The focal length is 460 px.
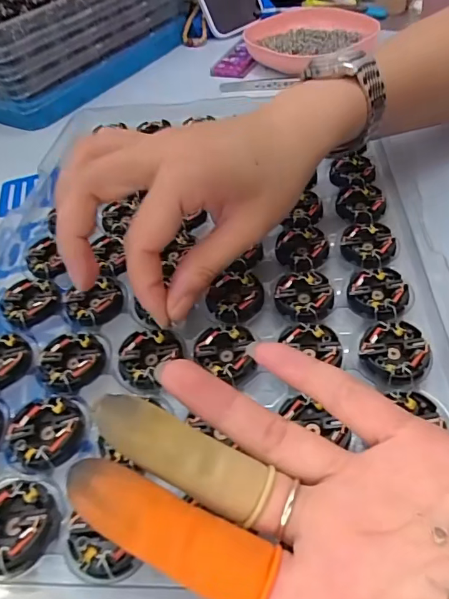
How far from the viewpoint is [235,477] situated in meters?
0.151

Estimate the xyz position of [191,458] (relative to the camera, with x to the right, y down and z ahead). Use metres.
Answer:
(-0.010, 0.049, 0.148)

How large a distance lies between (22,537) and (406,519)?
0.140 meters

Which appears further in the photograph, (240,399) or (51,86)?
(51,86)

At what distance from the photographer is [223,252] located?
221 millimetres

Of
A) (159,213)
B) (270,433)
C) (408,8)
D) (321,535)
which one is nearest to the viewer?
(321,535)

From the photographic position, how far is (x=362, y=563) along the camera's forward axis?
132 mm

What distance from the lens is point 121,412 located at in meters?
0.145

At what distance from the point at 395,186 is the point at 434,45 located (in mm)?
93

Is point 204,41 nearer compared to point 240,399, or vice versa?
point 240,399

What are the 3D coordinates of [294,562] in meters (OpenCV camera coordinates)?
(0.020, 0.074, 0.136)

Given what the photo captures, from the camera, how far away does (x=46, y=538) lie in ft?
0.623

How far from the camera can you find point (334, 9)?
0.498 m

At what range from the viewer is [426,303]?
23.7 centimetres

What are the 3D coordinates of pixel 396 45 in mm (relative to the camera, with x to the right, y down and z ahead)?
(109, -161, 271)

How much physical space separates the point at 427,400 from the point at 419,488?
0.067m

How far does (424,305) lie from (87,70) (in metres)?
0.420

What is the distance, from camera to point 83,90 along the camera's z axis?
47.1cm

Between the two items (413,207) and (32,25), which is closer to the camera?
(413,207)

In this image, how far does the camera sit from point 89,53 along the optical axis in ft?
1.521

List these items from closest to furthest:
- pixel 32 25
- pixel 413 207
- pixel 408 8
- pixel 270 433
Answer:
pixel 270 433, pixel 413 207, pixel 32 25, pixel 408 8

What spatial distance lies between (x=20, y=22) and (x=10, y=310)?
0.304 metres

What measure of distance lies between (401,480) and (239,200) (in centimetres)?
13.2
